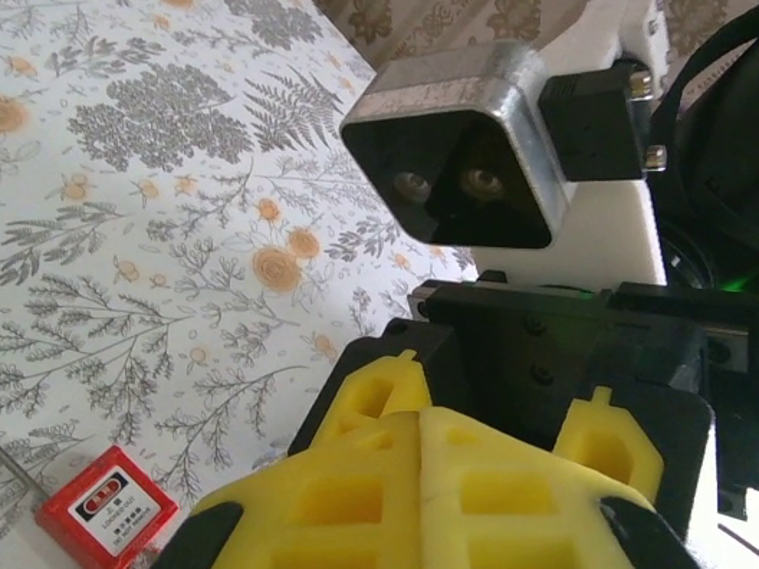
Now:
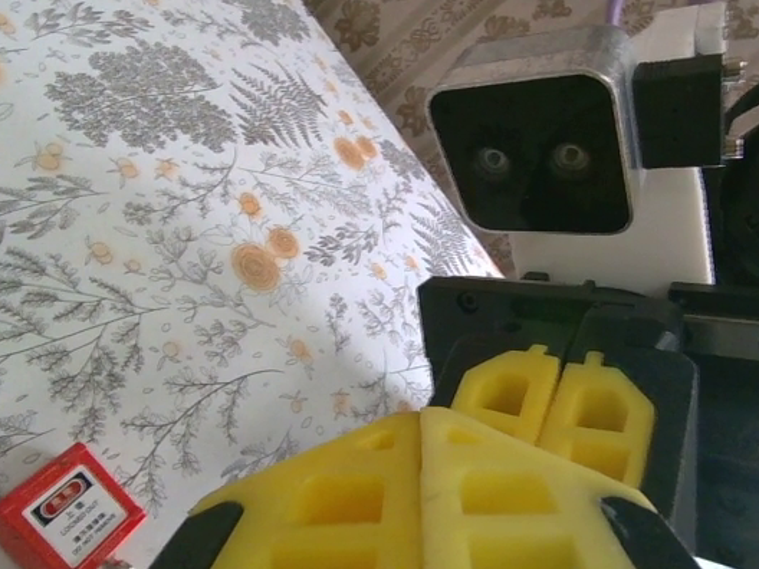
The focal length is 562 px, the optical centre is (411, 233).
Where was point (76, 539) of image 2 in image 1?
[117, 531]
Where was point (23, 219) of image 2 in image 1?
[55, 247]
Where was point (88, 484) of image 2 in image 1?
[124, 483]
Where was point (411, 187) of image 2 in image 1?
hidden
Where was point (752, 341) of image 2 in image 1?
moved
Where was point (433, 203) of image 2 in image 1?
hidden
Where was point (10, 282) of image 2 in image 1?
[48, 305]
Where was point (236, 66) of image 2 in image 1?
[249, 76]
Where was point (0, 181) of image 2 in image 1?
[33, 215]
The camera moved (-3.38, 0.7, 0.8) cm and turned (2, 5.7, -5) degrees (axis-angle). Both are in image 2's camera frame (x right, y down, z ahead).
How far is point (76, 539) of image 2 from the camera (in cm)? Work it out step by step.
In image 1: (117, 531)
Lens distortion: small
Corrected for the turn = (117, 531) rotated by (-2, -5.7, 5) degrees = (6, 545)
Parallax in x = 6 - 76 = -70 px
Pixels from centre = 6 - 411 = -405 px
Depth = (focal length × move right - pixels from centre × move ahead) / parallax = (562 × (-3.38) - (-405) × 0.8) / (-70) = (-1899.56 - (-324)) / (-70) = -1575.56 / (-70) = 22.5 cm
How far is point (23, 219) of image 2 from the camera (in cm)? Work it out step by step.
In image 1: (55, 247)
Lens distortion: small
Corrected for the turn = (55, 247) rotated by (-2, -5.7, 5) degrees = (-30, 232)
Parallax in x = -30 - 23 = -53 px
Pixels from centre = -30 - 411 = -441 px
Depth = (focal length × move right - pixels from centre × move ahead) / parallax = (562 × (-3.38) - (-441) × 0.8) / (-53) = (-1899.56 - (-352.8)) / (-53) = -1546.76 / (-53) = 29.2 cm
